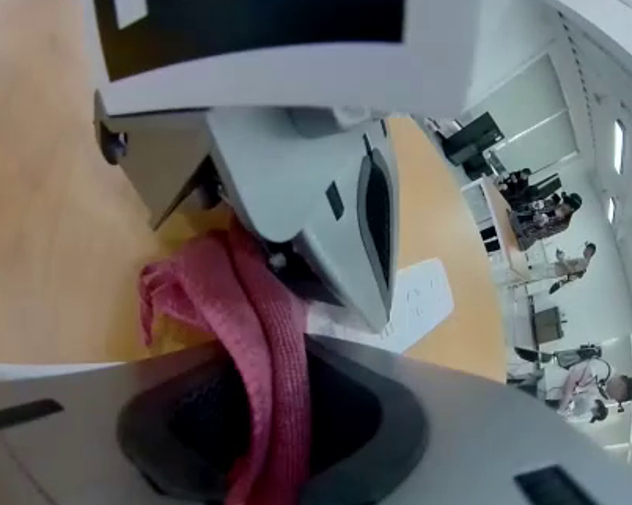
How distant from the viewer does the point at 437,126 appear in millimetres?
3613

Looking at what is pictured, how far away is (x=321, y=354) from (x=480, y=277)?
1.351 ft

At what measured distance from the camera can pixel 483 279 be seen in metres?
0.387

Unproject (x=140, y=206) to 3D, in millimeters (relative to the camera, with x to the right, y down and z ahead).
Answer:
(-97, -23, 109)

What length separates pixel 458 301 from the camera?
300 millimetres

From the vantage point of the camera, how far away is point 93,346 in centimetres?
8.2

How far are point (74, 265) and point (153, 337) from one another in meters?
0.054

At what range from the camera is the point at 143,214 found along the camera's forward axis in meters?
0.110

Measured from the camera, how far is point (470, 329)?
12.15 inches

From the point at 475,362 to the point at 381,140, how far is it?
0.340m

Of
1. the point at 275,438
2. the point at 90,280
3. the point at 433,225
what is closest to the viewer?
the point at 275,438

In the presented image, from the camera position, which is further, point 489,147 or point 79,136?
point 489,147

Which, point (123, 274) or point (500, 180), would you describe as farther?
point (500, 180)

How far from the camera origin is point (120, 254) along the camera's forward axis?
98 millimetres

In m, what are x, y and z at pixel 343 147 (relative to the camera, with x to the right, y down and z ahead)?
(0.011, -0.038, 0.082)

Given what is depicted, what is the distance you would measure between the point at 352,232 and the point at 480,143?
4.821 metres

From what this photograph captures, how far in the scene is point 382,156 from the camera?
114mm
